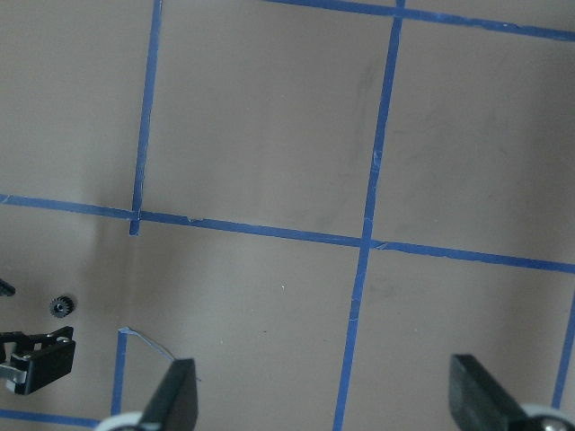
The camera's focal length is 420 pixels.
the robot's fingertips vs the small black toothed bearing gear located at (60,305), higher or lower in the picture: lower
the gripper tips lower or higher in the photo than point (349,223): lower
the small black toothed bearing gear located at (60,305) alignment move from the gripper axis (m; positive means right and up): (-0.258, -0.070)
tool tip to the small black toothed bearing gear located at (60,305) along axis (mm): 280
